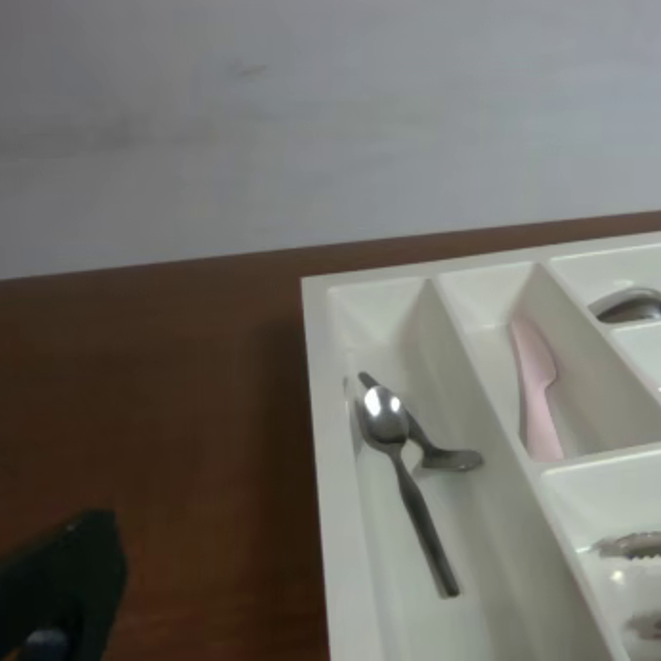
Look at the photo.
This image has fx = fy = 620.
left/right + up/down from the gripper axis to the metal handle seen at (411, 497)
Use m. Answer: 0.004 meters to the left / 0.157 meters down.
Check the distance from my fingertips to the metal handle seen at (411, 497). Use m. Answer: 0.240 meters.
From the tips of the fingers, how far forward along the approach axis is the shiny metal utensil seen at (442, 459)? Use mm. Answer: 205 millimeters.
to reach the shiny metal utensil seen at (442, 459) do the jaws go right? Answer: Yep.
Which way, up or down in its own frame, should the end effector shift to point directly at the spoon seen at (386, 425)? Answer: Down.
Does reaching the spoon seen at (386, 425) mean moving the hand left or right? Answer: Left.
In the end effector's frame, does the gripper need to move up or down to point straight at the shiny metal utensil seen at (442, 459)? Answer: Down.
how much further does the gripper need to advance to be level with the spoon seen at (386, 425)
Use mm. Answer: 229 millimeters.
